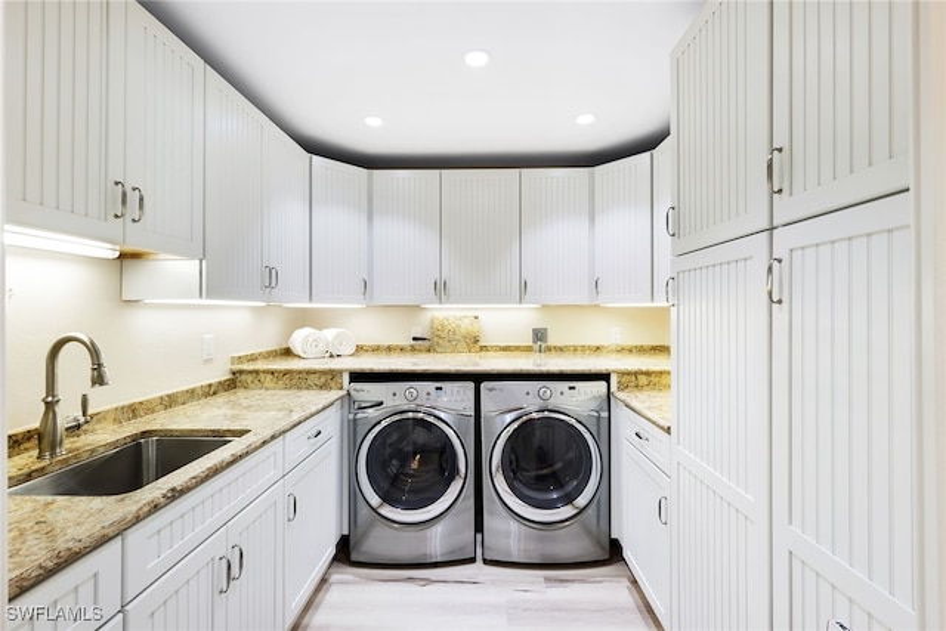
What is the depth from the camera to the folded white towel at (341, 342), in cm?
314.3
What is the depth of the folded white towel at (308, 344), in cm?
302.5
